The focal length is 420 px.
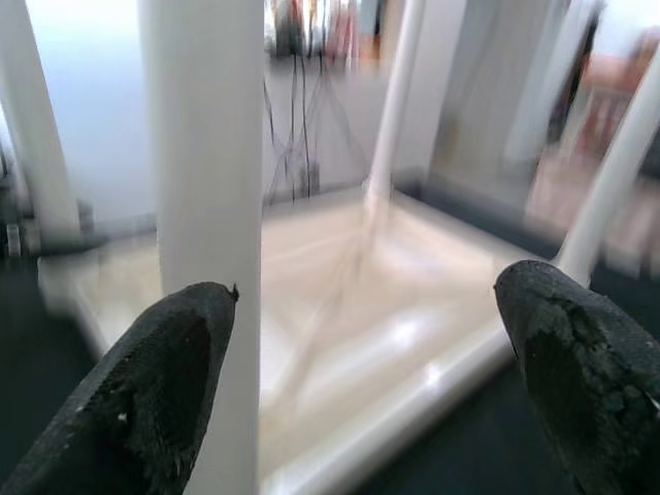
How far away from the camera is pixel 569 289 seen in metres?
0.078

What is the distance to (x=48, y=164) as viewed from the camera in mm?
386

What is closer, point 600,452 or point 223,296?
point 600,452

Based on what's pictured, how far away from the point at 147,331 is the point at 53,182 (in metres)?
0.402

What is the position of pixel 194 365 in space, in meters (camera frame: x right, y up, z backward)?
(-0.025, -0.022, -0.075)

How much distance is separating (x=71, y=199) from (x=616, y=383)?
0.464 m

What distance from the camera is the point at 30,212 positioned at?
39.0 cm

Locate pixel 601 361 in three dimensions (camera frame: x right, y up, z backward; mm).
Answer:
(41, -18, -63)

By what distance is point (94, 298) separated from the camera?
0.357m

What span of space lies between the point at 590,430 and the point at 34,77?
46.0 cm

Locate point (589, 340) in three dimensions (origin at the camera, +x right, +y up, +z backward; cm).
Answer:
(4.1, -1.6, -6.6)

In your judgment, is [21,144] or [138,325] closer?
[138,325]

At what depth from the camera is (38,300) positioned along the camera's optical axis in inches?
14.63

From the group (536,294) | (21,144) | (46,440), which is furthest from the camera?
(21,144)

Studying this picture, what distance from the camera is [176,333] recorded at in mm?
73

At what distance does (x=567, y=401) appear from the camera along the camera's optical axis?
2.70 inches

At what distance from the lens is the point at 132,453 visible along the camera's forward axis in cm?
5.9

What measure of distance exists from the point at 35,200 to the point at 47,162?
38 millimetres

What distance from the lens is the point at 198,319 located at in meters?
0.079

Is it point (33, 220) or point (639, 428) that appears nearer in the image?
point (639, 428)

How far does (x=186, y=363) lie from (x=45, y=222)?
0.407 meters

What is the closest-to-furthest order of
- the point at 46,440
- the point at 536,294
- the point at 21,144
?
the point at 46,440 < the point at 536,294 < the point at 21,144
